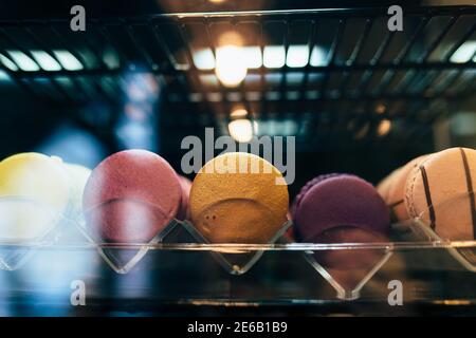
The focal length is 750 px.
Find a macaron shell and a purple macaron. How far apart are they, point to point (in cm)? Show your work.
Macaron shell: pixel (240, 194), depth ≈ 34.0 cm
Purple macaron: pixel (339, 207), depth ≈ 35.5 cm
Offset across the image ≈ 4.7 cm
Depth offset = 35.5 - 34.0 = 1.5 cm
Total distance = √(offset across the image² + depth offset²) = √(4.7² + 1.5²) = 4.9 cm
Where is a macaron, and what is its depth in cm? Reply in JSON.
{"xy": [131, 198], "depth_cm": 34.1}
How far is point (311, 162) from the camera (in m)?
0.508
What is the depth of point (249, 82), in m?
0.433
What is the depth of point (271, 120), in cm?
49.8
